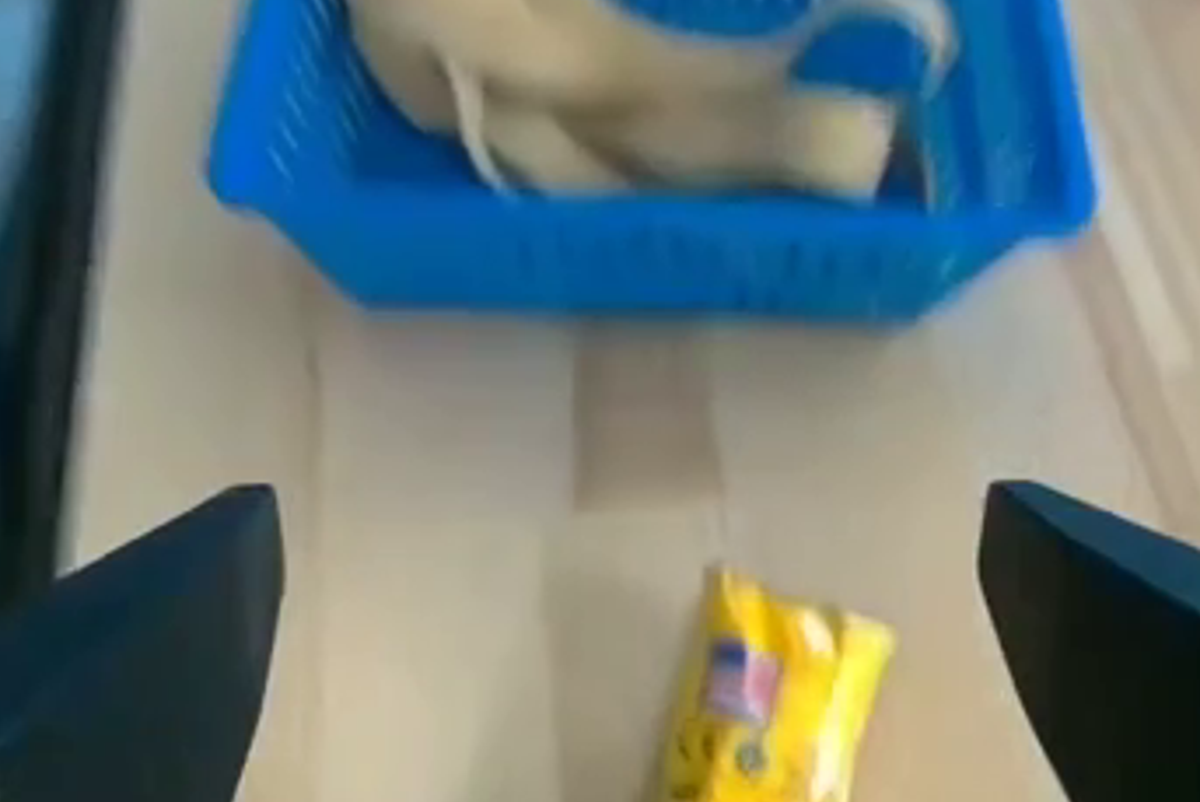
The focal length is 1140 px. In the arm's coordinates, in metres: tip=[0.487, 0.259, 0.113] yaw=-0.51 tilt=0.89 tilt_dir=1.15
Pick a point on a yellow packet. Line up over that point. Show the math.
Yellow packet: at (753, 768)
Spot straight below the gripper: (669, 719)
Error right in the image: about 0.013 m
Error up in the image: about -0.009 m
Image right, in the arm's axes = (cos(yaw), sin(yaw)) = (cos(-0.51), sin(-0.51)) = (0.873, -0.488)
Image up, in the arm's axes = (-sin(yaw), cos(yaw)) = (0.488, 0.873)
Move = error right * image right + error up * image up = 0.013 * (0.873, -0.488) + (-0.009) * (0.488, 0.873) = (0.007, -0.014) m
New position = tip + move = (0.487, 0.259) + (0.007, -0.014) = (0.494, 0.245) m
Length of the move = sqrt(0.007^2 + (-0.014)^2) = 0.016 m
Lined up already (within 0.02 m)? 0.016 < 0.02, so yes
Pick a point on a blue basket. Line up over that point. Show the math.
Blue basket: at (631, 225)
Spot straight below the gripper: (669, 719)
Error right in the image: about -0.002 m
Error up in the image: about 0.073 m
Image right, in the arm's axes = (cos(yaw), sin(yaw)) = (cos(-0.51), sin(-0.51)) = (0.873, -0.488)
Image up, in the arm's axes = (-sin(yaw), cos(yaw)) = (0.488, 0.873)
Move = error right * image right + error up * image up = -0.002 * (0.873, -0.488) + 0.073 * (0.488, 0.873) = (0.034, 0.065) m
New position = tip + move = (0.487, 0.259) + (0.034, 0.065) = (0.521, 0.324) m
Length of the move = sqrt(0.034^2 + 0.065^2) = 0.073 m
Lined up already (within 0.02 m)? 0.073 >= 0.02, so no
